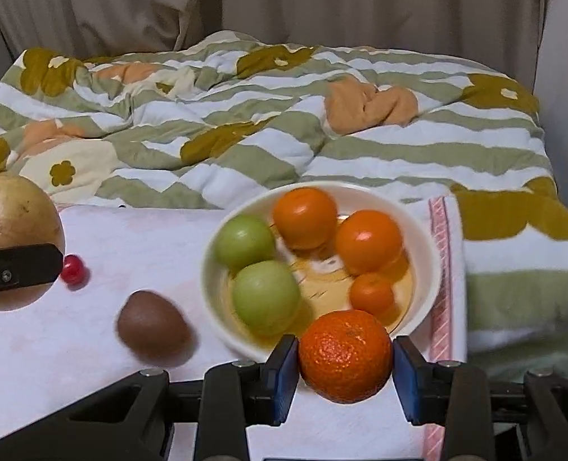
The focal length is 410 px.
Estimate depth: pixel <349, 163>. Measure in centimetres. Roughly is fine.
81
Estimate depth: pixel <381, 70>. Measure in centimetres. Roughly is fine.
109
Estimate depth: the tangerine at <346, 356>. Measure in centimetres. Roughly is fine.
12
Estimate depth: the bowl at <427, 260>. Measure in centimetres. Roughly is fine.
33
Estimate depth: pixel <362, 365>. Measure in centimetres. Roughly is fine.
12
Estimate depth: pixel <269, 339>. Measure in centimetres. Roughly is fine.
31
